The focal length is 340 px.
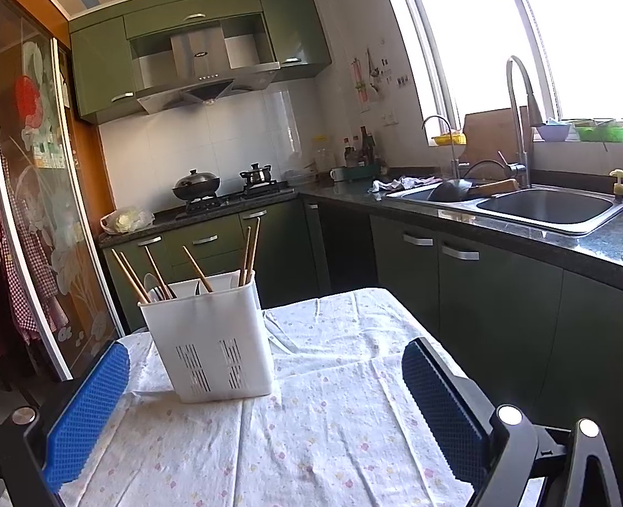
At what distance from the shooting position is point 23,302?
113.8cm

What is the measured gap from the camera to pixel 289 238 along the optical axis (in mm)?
2113

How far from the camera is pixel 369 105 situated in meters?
2.003

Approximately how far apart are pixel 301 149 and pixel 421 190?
152.2cm

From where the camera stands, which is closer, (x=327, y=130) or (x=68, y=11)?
(x=68, y=11)

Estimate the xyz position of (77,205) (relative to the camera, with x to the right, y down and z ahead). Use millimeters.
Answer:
(-1318, -279, 1572)

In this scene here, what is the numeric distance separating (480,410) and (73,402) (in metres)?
0.110

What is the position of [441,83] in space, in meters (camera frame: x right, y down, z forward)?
(0.701, -0.860, 1.498)

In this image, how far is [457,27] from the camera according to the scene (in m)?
1.217

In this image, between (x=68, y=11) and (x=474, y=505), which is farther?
(x=68, y=11)

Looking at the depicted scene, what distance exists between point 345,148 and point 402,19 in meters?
0.948

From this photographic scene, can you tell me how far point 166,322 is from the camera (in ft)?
1.221

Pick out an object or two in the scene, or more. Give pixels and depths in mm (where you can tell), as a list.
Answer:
- sink (543,208): 883 mm
- spoon (150,285)

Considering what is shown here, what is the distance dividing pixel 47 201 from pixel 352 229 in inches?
56.15

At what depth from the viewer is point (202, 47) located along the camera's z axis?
190.1 cm

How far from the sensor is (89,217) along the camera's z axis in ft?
5.718

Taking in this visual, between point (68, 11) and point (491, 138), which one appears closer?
point (491, 138)

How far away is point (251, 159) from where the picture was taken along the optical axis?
247.4cm
